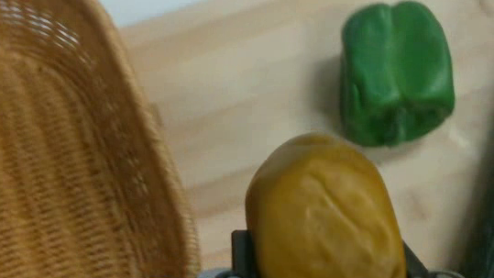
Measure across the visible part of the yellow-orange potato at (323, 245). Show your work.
Actual span ≈ 3.9 cm
Edge pixels: (255, 262), (398, 227)
Span in pixels = √((398 - 255)² + (262 - 227)²) = 147 px
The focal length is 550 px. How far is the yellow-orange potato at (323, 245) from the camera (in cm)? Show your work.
Distance from the camera = focal length · actual span / span in pixels = 550 · 3.9 / 147 = 14.6 cm
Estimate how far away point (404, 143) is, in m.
0.377
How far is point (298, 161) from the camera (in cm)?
15.6
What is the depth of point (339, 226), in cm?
14.4
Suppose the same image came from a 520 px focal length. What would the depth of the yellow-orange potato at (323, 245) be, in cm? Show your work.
Distance from the camera = focal length · actual span / span in pixels = 520 · 3.9 / 147 = 13.8 cm
